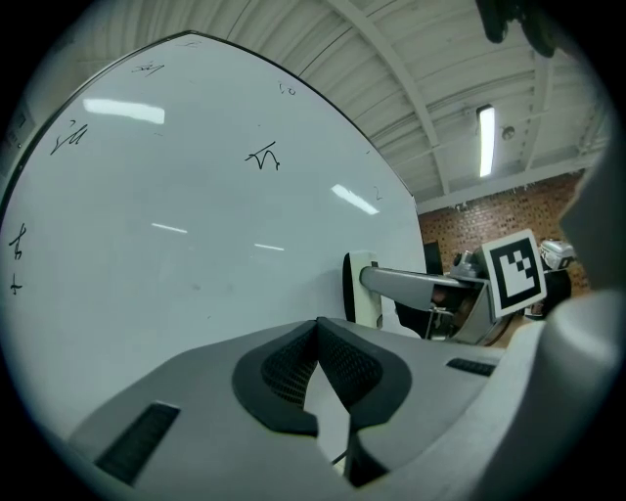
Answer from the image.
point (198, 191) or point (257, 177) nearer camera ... point (198, 191)
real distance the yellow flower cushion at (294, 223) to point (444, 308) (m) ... not in the image
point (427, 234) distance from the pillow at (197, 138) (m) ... no pillow in view
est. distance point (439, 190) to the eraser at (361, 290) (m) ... 3.131
